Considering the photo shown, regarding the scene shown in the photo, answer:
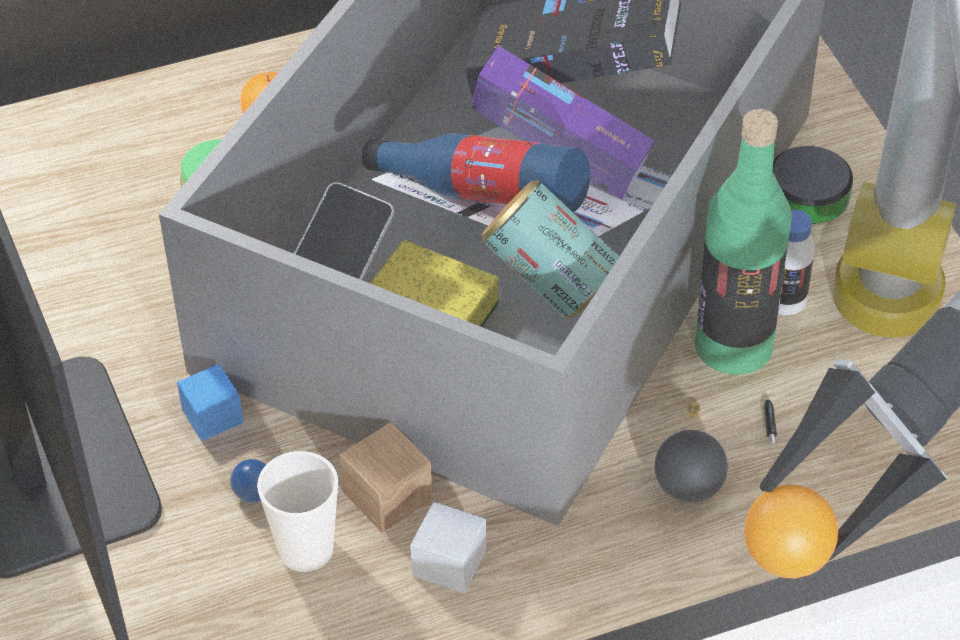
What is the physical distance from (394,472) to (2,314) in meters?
0.372

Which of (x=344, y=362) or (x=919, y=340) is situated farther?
(x=344, y=362)

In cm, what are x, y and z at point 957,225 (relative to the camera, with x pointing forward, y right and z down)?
(338.6, 72.8, -14.4)

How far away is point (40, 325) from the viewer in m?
1.542

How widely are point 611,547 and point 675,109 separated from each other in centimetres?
57.0

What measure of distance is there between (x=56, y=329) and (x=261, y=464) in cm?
29.3

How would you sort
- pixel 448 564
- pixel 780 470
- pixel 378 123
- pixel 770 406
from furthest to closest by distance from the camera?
pixel 378 123 → pixel 770 406 → pixel 448 564 → pixel 780 470

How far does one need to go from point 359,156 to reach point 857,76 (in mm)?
1510

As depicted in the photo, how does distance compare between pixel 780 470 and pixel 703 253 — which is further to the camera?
pixel 703 253

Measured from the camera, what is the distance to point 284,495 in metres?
1.977

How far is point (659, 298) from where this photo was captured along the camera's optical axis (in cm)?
205.8

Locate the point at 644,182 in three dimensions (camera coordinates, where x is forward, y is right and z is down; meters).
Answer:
(2.254, 0.167, -0.140)

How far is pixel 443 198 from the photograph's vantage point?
2102 millimetres

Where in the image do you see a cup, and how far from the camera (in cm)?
(300,508), 199.7 cm

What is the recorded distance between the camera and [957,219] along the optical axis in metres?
3.394

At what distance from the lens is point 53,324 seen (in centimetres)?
218.2

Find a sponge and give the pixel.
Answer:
(440,283)

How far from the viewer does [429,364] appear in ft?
6.349

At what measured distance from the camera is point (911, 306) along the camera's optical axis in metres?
2.138
